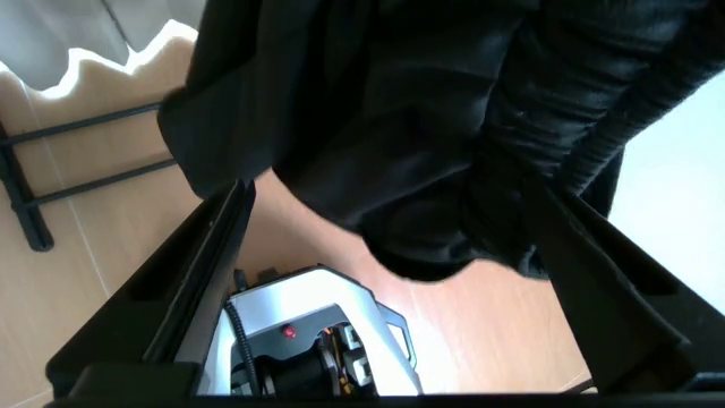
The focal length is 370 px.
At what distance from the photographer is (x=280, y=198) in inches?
43.90

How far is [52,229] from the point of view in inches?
36.23

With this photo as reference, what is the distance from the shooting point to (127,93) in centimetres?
102.0

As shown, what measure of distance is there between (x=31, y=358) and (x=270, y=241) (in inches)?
23.97

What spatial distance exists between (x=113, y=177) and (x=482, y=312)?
4.008ft

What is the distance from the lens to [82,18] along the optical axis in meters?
0.817

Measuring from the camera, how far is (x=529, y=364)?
134.9cm

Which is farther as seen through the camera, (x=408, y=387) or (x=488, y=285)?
(x=488, y=285)

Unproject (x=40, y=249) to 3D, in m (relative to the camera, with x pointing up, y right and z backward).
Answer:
(-0.113, -0.777, -0.897)

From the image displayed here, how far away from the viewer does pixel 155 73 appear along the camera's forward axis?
1049 mm

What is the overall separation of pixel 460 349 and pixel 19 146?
1.400 meters

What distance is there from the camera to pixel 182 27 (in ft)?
3.443

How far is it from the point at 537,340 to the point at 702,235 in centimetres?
64.8

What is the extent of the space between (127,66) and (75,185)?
0.353 m

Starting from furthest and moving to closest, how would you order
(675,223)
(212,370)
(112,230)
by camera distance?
(675,223) > (112,230) > (212,370)

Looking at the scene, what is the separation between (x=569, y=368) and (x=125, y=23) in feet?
5.911

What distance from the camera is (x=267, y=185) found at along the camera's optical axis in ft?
3.639

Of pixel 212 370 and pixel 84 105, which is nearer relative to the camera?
pixel 212 370

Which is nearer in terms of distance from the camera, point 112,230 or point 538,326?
point 112,230

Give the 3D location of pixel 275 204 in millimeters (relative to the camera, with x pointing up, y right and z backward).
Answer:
(-2, -249, -1109)

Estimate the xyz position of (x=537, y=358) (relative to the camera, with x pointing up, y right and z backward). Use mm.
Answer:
(-574, 660, -1362)

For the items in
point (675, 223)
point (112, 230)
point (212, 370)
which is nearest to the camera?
point (212, 370)

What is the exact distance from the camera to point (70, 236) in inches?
36.58
